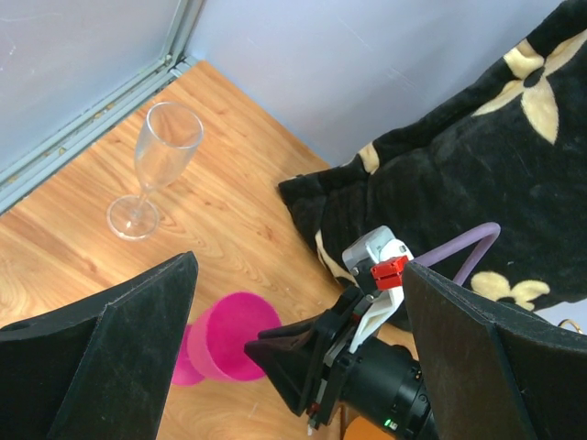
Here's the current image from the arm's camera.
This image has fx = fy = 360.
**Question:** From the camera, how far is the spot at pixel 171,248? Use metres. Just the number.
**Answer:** 0.506

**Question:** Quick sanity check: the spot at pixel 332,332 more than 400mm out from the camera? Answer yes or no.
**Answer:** no

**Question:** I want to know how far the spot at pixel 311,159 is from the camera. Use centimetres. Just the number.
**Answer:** 74.8

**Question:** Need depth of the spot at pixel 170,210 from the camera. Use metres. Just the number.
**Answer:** 0.529

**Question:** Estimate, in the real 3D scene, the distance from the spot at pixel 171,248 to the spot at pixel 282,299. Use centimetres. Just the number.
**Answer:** 18.7

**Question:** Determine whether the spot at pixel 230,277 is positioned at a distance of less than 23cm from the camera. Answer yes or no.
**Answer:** no

